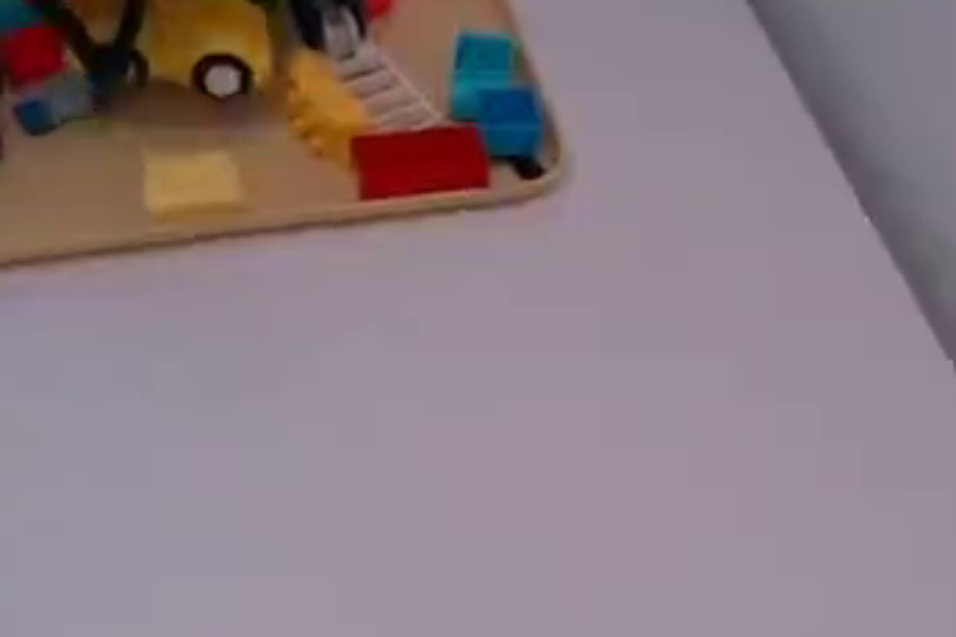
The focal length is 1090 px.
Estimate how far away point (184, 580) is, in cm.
42.3
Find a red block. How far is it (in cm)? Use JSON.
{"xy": [433, 159], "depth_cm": 53.9}
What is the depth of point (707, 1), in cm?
67.3
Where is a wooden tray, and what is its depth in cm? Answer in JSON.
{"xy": [65, 192], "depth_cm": 52.8}
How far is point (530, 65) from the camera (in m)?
0.603
